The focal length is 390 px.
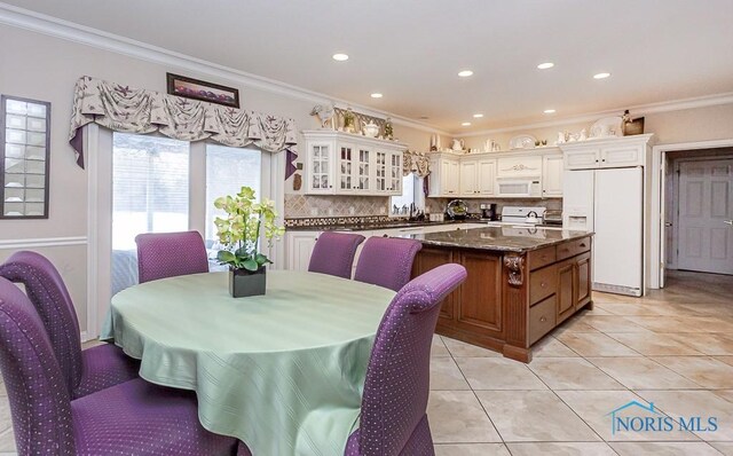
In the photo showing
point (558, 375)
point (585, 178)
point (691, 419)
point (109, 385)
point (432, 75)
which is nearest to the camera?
point (109, 385)

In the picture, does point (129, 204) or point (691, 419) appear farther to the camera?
point (129, 204)

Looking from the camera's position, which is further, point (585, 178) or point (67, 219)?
point (585, 178)

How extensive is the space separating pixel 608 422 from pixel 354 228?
11.1 ft

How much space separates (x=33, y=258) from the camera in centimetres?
152

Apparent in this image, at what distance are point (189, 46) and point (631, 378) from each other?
4457 millimetres

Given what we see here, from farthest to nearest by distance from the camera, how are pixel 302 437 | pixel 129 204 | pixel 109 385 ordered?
pixel 129 204
pixel 109 385
pixel 302 437

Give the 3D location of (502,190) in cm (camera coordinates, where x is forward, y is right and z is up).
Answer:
(688, 237, 65)

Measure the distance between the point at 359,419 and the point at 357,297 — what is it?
29.6 inches

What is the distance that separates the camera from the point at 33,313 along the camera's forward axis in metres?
1.06

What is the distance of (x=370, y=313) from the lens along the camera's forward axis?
1.68 meters

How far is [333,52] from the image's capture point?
145 inches

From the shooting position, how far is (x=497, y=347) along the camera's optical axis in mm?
3225

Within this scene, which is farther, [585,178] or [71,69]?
[585,178]

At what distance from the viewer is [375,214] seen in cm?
618

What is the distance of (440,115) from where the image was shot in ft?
20.3

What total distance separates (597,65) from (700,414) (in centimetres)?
323

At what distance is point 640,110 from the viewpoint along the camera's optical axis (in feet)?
18.5

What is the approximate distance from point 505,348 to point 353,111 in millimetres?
3805

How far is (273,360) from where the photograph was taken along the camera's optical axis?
1235mm

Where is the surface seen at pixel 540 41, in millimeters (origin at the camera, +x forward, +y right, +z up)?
(3406, 1497, 1606)

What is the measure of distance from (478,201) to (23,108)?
668 centimetres

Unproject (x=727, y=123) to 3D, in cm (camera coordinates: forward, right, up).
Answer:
(509, 466, 135)
